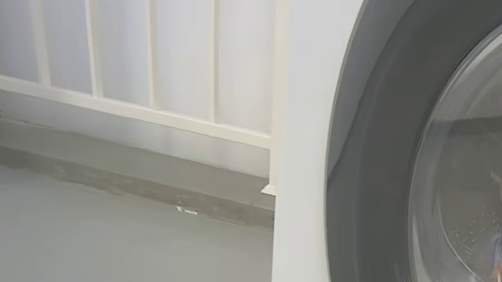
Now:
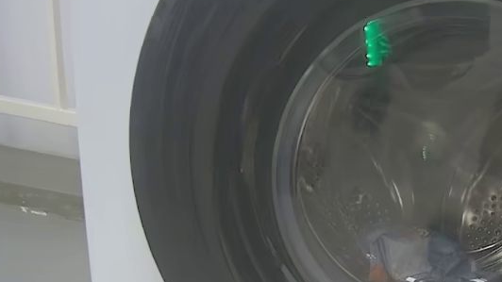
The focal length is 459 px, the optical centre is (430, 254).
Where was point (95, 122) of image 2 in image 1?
[289, 135]
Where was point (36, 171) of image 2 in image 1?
[188, 175]
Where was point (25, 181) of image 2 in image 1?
[181, 184]
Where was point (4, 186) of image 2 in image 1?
[163, 187]
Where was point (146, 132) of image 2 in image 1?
[333, 144]
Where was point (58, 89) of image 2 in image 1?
[212, 106]
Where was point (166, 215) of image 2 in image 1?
[340, 211]
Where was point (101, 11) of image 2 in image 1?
[303, 49]
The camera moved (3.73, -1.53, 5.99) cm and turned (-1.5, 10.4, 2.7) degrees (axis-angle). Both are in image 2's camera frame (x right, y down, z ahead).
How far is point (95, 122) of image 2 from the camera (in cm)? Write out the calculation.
Same point in image 1: (289, 135)
Lens distortion: too large to triangulate
Depth ≈ 33.7 cm
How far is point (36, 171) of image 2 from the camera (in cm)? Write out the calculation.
Same point in image 1: (188, 175)
Lens distortion: too large to triangulate
Depth ≈ 107.0 cm
